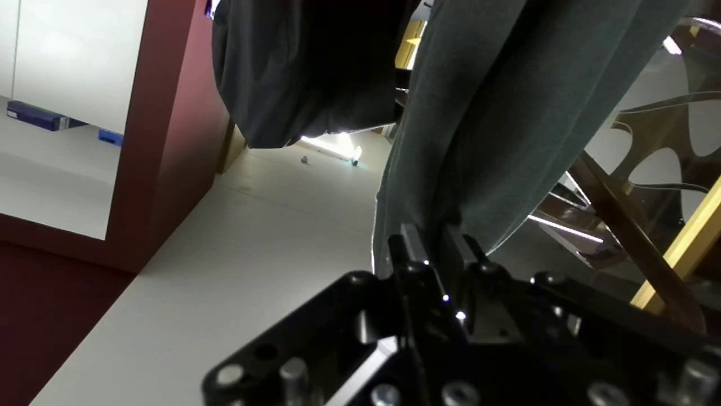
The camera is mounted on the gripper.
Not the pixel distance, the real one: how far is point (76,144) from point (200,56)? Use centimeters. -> 80.5 cm
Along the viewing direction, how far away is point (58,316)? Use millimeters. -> 1531 mm
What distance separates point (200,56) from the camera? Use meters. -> 1.779 m
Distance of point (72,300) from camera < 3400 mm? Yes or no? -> Yes
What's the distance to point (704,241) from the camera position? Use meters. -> 2.084 m
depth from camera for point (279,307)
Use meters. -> 2.093 m
